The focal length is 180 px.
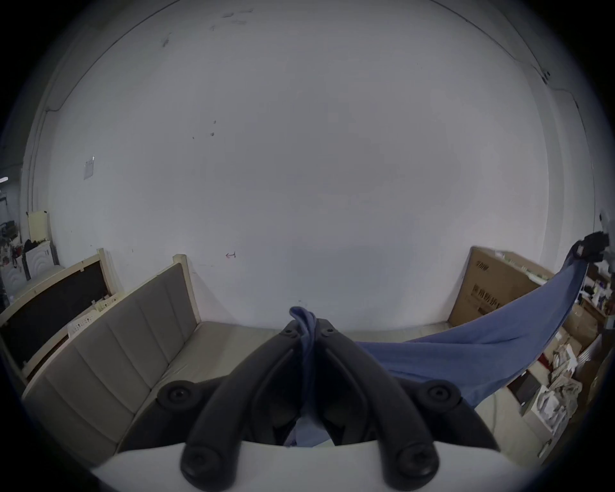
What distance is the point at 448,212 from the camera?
0.699m

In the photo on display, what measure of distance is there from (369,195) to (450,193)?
1.429ft

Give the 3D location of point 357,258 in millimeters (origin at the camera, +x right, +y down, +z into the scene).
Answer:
(217, 51, 769)

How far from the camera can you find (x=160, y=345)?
19.92 inches

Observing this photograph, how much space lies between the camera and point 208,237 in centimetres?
75.2

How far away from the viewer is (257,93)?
57.2cm

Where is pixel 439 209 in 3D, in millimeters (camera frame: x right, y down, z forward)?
(619, -178, 698)

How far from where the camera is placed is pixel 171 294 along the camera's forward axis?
0.639m

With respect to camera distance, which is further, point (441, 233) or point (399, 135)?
point (441, 233)

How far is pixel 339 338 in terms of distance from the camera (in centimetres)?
8.3

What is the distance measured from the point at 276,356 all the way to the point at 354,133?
0.772 m

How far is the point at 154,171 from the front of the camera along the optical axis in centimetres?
65.6

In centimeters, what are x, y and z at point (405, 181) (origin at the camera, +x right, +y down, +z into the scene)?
(41.7, -27.9, 67.1)

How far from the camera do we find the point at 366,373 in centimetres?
5.7

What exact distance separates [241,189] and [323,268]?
48.1cm

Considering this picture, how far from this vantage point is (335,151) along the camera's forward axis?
0.647m

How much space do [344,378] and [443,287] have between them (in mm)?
1067

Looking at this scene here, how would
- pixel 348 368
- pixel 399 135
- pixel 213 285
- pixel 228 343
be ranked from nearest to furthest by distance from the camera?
pixel 348 368 < pixel 399 135 < pixel 228 343 < pixel 213 285

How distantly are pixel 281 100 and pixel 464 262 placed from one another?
1216 mm

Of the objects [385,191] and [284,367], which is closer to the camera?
[284,367]

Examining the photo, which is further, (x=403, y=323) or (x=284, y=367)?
(x=403, y=323)

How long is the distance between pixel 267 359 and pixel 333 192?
69.0 centimetres

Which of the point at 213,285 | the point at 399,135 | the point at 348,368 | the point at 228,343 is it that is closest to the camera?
the point at 348,368
